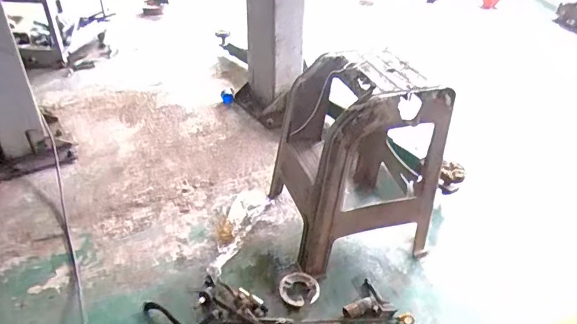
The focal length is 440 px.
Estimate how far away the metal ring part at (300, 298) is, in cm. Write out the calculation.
Opposite edges: (278, 290), (320, 290)
Physical size: about 12.8 cm
Size in the image = 320 - 278 = 42 px
Depth = focal length * physical size / size in the image = 440 * 12.8 / 42 = 134.1 cm
